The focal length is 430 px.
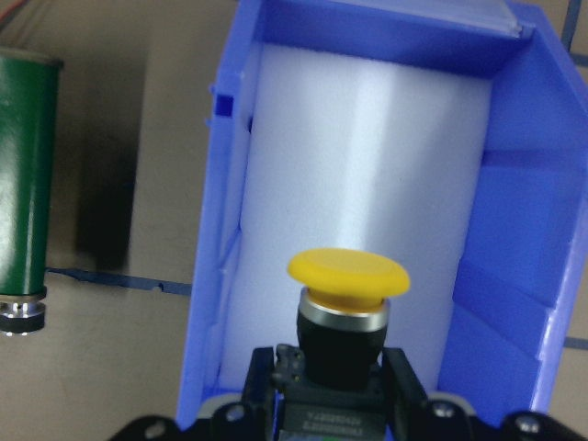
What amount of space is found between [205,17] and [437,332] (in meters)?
0.304

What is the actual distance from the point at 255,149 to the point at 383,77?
0.107 metres

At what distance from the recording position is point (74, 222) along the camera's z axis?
0.341 metres

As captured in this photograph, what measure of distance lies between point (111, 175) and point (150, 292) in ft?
0.329

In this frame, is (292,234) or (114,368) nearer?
(292,234)

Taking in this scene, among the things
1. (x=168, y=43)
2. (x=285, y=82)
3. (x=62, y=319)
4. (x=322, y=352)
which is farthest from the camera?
(x=62, y=319)

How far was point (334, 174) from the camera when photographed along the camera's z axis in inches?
12.46

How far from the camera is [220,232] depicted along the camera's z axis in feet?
0.695

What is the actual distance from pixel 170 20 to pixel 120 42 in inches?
1.63

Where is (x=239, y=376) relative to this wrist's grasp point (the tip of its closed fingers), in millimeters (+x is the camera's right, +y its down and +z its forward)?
(-56, 63, 171)

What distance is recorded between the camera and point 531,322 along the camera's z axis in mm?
248

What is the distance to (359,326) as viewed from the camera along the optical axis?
0.135 metres

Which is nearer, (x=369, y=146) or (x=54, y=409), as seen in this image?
(x=369, y=146)

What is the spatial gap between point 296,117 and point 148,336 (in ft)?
0.718

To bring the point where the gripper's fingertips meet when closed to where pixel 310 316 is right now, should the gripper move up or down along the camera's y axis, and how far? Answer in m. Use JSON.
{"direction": "up", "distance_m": 0.026}

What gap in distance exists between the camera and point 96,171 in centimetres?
33.7

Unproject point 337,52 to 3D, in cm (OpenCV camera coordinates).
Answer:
(3.0, -12.0, 30.5)

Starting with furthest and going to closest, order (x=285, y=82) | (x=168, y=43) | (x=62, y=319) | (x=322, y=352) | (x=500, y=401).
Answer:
(x=62, y=319) → (x=168, y=43) → (x=285, y=82) → (x=500, y=401) → (x=322, y=352)

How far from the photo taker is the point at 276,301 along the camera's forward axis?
1.067 ft

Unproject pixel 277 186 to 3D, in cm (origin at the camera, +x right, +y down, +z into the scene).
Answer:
(-1.4, -2.5, 31.4)

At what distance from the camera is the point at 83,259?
13.64 inches

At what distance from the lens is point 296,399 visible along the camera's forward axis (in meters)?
0.135

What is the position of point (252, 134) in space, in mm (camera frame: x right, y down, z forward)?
(-32, -62, 309)

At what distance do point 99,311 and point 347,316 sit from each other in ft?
0.944

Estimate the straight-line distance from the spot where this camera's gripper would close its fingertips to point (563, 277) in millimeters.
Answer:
153

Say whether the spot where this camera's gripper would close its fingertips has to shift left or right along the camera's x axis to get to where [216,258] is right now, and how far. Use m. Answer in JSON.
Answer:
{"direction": "left", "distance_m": 0.051}

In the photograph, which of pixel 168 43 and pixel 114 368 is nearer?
pixel 168 43
